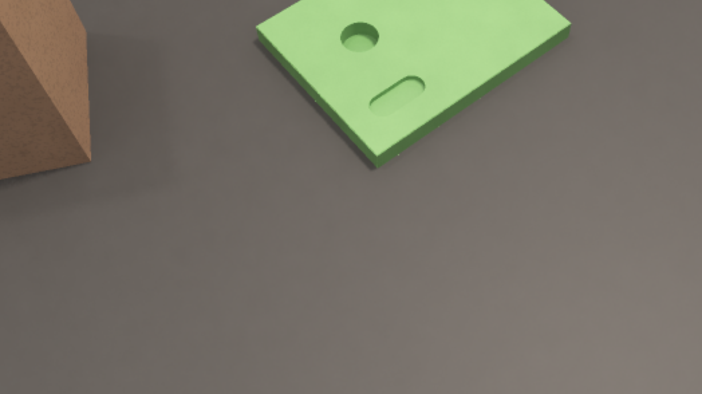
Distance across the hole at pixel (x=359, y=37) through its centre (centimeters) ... 2.1
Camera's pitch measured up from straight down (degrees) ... 29
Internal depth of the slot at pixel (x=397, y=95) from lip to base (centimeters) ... 0.4
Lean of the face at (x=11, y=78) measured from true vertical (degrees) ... 0
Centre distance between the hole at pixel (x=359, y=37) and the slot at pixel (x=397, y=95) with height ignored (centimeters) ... 4.5
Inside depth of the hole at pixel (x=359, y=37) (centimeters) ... 1.0
